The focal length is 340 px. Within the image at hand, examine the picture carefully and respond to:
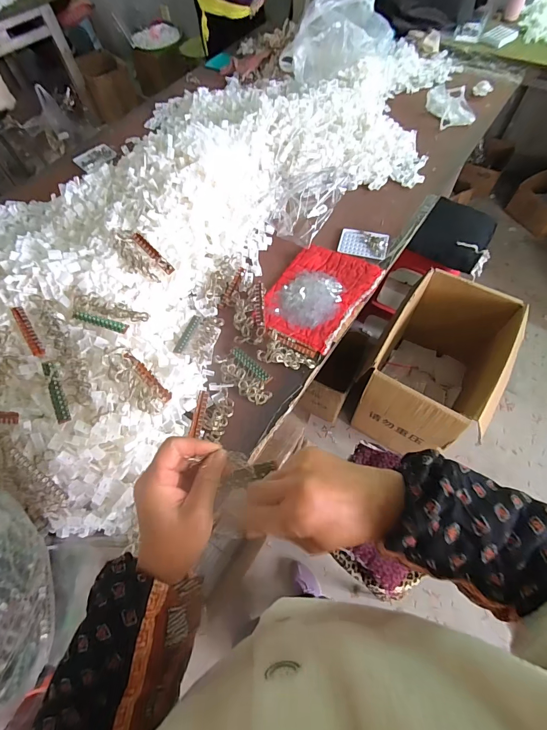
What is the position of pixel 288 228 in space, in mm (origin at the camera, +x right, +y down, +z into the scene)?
(38, -350, 871)

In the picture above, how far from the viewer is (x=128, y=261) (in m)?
0.771

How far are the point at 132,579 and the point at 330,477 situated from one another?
6.91 inches

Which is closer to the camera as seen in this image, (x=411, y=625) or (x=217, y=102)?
(x=411, y=625)

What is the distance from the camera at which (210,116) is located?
4.053 ft

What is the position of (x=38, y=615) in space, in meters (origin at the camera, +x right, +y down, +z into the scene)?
(-0.366, 0.391, 0.532)

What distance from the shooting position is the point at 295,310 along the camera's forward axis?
0.850 meters

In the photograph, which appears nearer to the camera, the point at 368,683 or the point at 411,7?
the point at 368,683

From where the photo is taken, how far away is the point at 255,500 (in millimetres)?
284

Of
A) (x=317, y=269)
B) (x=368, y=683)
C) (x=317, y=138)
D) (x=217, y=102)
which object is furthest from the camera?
(x=217, y=102)

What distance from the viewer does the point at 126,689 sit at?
0.842ft

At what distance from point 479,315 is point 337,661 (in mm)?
1302

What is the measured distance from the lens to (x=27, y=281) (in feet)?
2.404

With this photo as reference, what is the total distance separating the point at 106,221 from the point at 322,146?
0.697 metres

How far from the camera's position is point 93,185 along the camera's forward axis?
3.142ft

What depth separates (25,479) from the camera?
58.8 cm

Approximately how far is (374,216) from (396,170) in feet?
0.681

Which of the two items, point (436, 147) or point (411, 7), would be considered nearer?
point (436, 147)

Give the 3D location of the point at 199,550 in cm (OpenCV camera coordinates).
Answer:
(-6.3, 15.7, 28.8)

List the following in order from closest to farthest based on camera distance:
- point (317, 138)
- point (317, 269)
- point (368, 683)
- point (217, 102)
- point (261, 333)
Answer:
point (368, 683), point (261, 333), point (317, 269), point (317, 138), point (217, 102)

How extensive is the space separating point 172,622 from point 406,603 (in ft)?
3.880

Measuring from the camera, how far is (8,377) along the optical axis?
2.128ft

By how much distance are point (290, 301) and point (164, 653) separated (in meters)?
0.719
